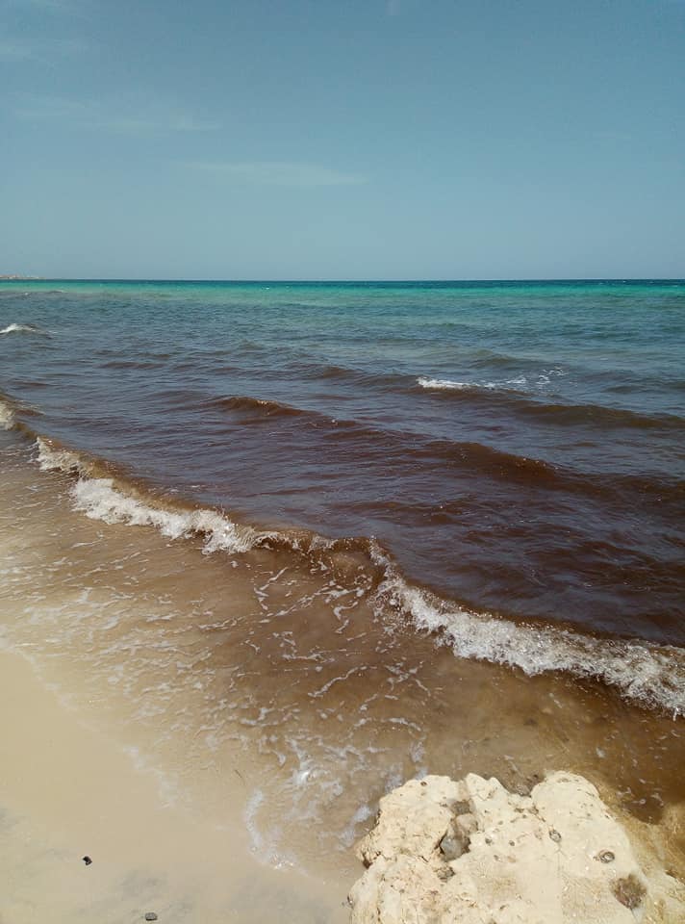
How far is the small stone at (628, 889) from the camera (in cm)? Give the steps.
Opposite edges: (616, 882), (642, 903)
Physical span ≈ 16.2 cm
Span in the image = √((642 - 616)² + (903 - 882)²) = 33 px
Focal length ≈ 500 px
Distance = focal length · physical span / span in the image = 500 · 16.2 / 33 = 245.5 cm
